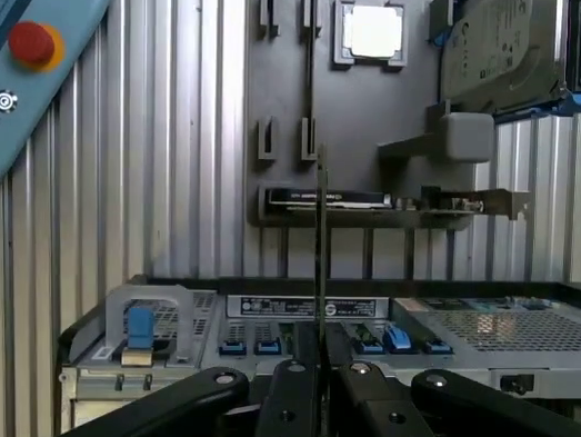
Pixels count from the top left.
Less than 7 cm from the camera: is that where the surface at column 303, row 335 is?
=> no
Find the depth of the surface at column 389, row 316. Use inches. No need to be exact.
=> 16 in
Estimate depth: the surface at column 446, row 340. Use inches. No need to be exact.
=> 11 in
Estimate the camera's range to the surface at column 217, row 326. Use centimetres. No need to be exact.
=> 30 cm
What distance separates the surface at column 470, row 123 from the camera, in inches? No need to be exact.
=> 10 in
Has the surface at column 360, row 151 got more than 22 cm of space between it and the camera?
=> yes
